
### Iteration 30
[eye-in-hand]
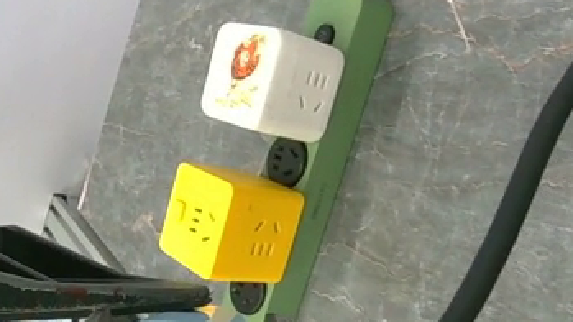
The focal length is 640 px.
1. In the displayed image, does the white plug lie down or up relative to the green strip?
Down.
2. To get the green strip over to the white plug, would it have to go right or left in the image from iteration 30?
Left.

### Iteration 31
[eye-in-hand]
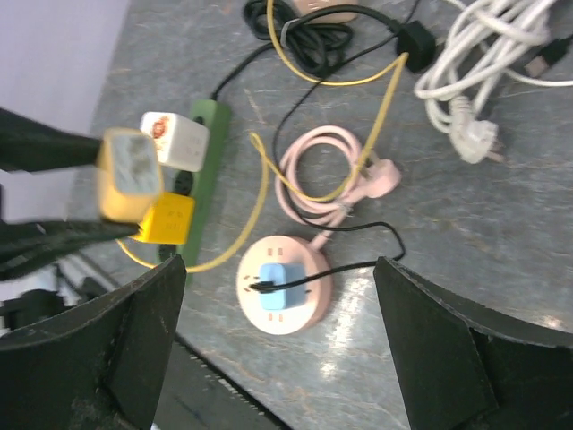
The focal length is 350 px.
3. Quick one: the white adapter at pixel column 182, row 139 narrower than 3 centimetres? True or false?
False.
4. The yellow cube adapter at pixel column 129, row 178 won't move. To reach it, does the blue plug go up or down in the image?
Up.
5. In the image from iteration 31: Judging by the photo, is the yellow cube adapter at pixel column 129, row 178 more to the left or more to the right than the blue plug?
Left.
